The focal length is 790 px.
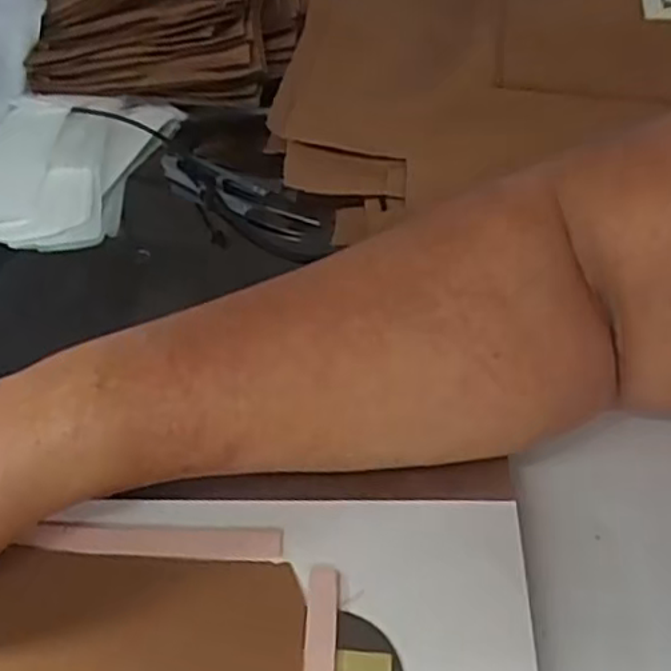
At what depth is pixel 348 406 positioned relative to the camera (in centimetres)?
27.4

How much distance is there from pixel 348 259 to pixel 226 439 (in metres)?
0.080

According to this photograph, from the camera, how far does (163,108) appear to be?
479 millimetres

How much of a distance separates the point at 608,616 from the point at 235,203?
0.258m

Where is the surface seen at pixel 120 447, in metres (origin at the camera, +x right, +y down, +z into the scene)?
(-0.070, 0.036, 0.260)

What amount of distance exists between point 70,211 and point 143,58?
0.115 meters

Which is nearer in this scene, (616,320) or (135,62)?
(616,320)

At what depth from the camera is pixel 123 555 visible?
0.952 feet

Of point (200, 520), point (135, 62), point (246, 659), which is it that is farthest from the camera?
point (135, 62)

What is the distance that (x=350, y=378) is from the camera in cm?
27.2

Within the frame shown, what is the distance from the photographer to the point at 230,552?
0.289 meters

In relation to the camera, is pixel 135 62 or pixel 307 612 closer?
pixel 307 612

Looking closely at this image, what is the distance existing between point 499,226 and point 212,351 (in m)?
0.112

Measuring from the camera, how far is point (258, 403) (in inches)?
10.58

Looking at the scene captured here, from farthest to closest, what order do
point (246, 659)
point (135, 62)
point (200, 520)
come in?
point (135, 62), point (200, 520), point (246, 659)

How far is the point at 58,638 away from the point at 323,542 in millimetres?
95

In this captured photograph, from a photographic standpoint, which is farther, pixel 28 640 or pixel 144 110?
pixel 144 110

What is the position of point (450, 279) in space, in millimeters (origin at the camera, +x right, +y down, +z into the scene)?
(40, -20, 276)

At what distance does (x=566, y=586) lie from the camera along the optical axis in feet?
0.948

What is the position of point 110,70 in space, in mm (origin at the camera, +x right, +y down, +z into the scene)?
(-137, -162, 464)

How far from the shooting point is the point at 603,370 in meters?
0.289

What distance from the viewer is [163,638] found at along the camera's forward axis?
10.65 inches

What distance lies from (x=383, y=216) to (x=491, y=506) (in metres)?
0.163
